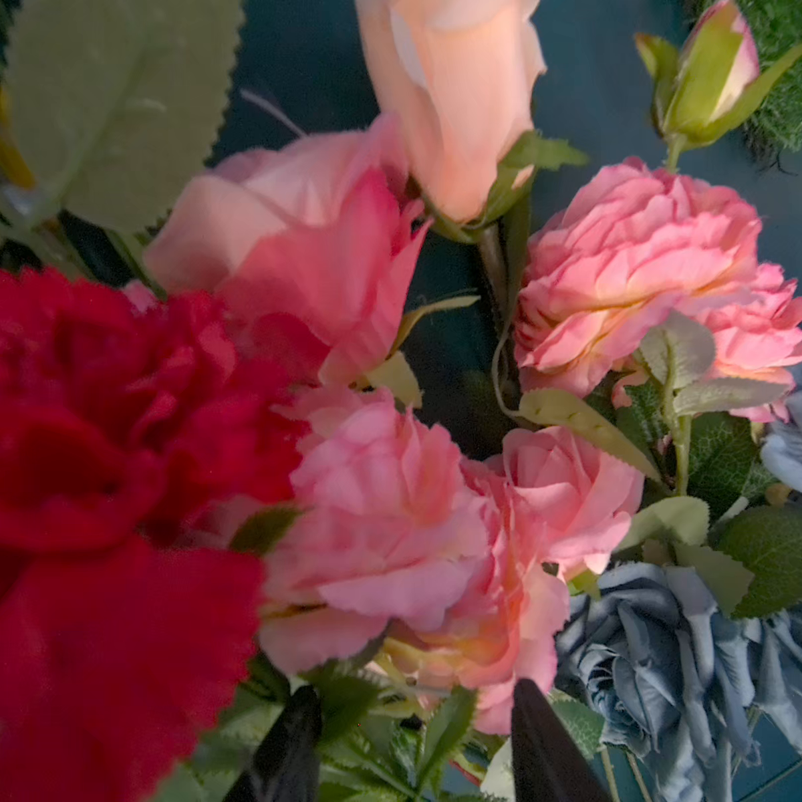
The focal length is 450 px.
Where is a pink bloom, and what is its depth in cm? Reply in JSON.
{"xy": [289, 226], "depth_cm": 7.9}
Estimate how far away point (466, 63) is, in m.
0.10
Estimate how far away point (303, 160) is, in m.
0.08
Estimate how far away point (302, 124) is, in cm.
12.3
